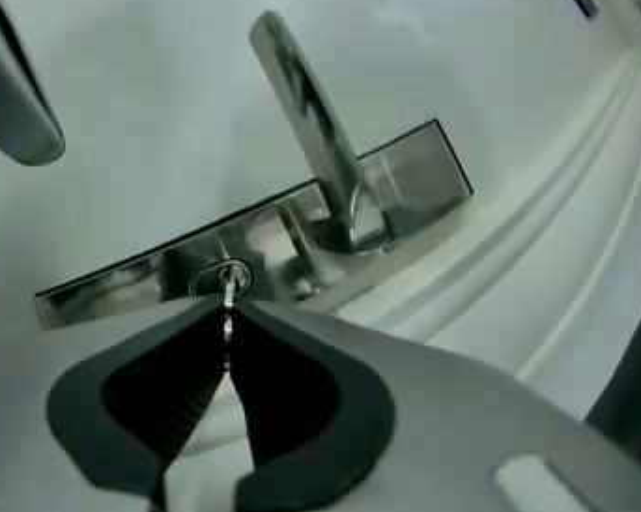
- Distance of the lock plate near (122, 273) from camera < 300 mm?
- yep
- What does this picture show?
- A gripper with dark fingertips is holding a thin metal piece, apparently a key, at the lock of a shiny metal door handle plate on a white surface.
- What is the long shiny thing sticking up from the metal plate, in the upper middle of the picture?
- It is a metal door handle.
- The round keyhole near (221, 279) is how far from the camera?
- 169 mm
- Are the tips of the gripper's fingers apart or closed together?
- The tips are closed together around a thin metal piece.
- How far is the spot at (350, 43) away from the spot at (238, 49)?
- 97 mm
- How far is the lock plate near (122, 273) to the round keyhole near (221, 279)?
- 64 mm
